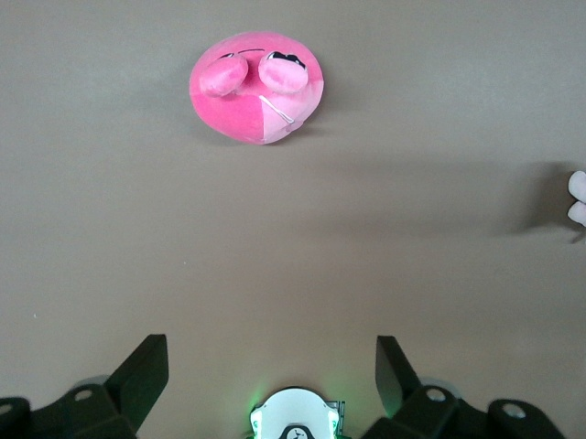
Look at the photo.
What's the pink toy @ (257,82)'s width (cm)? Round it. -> The width of the pink toy @ (257,82) is 17 centimetres.
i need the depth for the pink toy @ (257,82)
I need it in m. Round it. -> In camera coordinates, the pink toy @ (257,82) has a depth of 0.42 metres.
